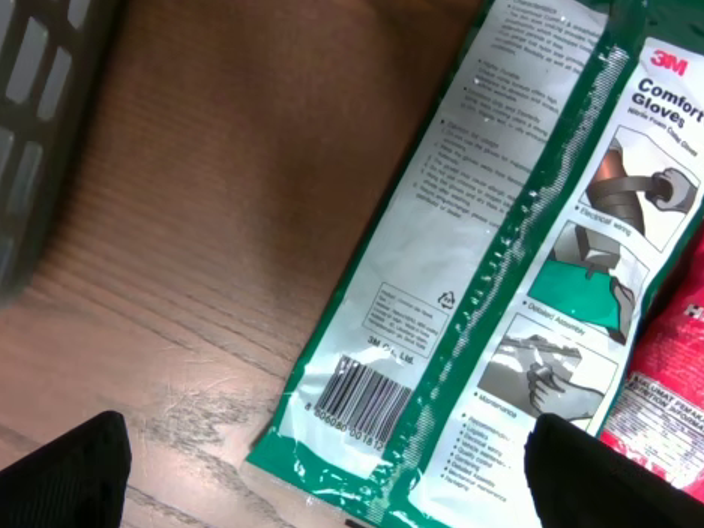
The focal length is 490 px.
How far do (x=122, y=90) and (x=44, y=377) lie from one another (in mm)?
141

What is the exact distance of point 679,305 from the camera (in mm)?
225

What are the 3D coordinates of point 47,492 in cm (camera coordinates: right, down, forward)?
(-4.5, 3.4, 6.8)

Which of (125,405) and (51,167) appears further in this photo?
(125,405)

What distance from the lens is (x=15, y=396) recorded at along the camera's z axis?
0.721ft

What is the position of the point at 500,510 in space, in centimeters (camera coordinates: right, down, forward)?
(6.7, 11.2, 22.3)

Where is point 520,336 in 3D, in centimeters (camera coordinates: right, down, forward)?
(7.5, 3.3, 22.2)

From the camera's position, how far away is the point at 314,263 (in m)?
0.232

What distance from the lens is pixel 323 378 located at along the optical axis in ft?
0.728

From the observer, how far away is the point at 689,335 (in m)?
0.220

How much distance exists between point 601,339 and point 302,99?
0.174m

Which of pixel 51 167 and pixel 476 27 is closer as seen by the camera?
pixel 51 167

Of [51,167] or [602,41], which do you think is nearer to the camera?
[51,167]

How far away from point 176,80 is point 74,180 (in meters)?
0.068

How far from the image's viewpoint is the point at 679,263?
0.236 m

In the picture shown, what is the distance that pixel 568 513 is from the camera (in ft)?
0.273

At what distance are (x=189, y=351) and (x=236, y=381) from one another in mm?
26

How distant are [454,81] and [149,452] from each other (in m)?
0.226

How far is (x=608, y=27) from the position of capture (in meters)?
0.227

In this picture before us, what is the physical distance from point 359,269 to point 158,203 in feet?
0.327

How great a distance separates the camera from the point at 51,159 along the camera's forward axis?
0.189 m
